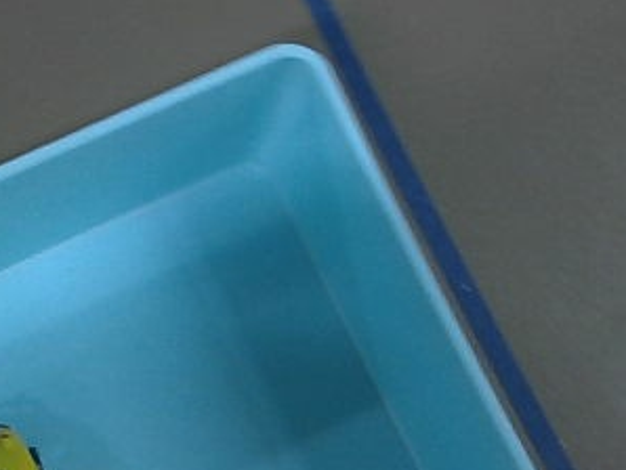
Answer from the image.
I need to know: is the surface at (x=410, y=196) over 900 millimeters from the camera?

no

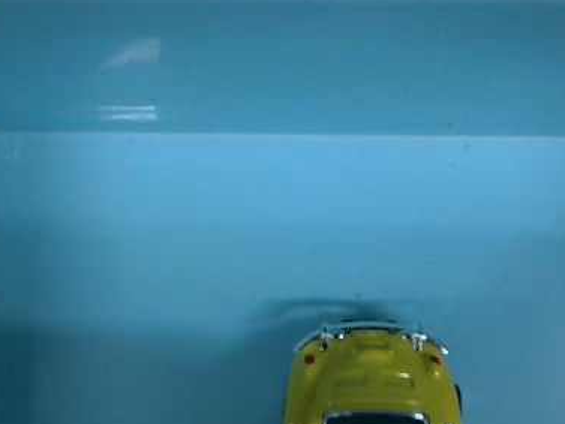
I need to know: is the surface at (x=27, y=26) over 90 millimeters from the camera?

yes

